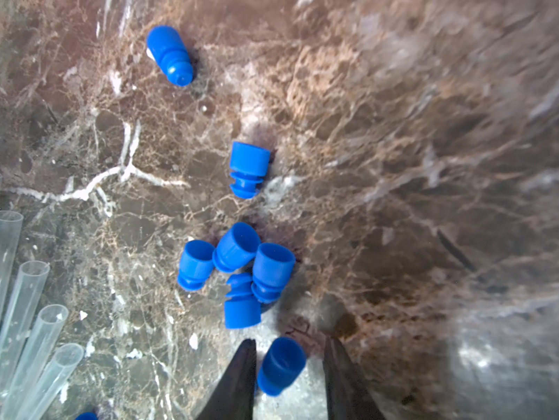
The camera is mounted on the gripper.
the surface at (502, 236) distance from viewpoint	7.2 cm.
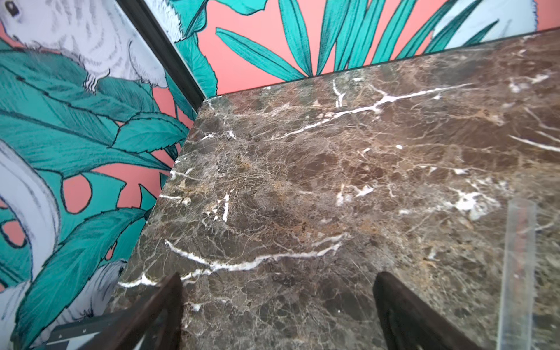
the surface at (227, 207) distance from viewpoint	27.1 cm.
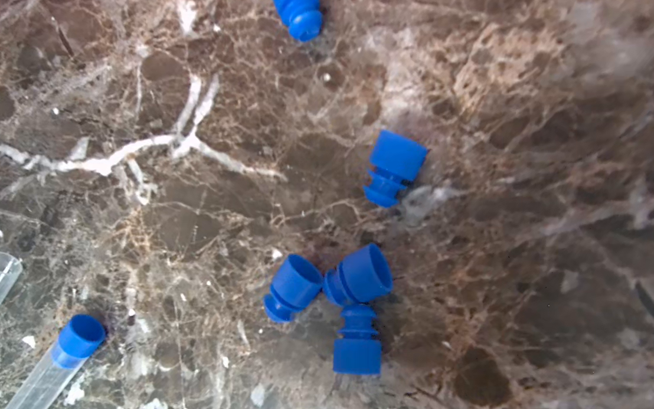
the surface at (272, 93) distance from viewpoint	15.5 cm.
